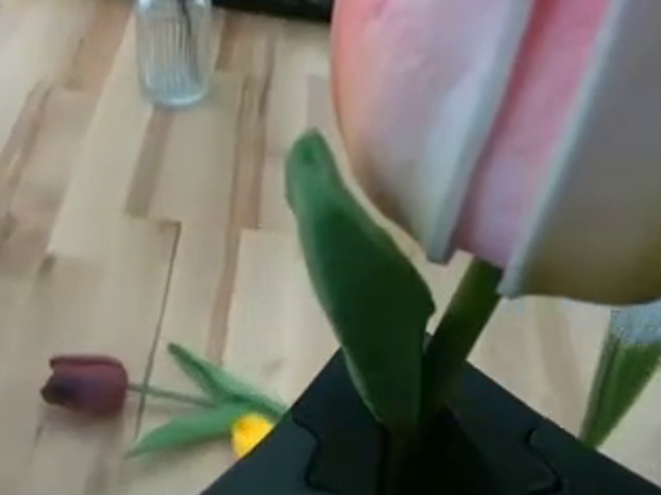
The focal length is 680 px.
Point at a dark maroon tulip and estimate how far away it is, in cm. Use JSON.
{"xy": [84, 389], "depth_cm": 40.1}
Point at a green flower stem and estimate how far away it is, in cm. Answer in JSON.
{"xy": [477, 296], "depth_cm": 7.7}
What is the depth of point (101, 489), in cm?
39.3
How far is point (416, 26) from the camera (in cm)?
6.6
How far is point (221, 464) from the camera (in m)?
0.411
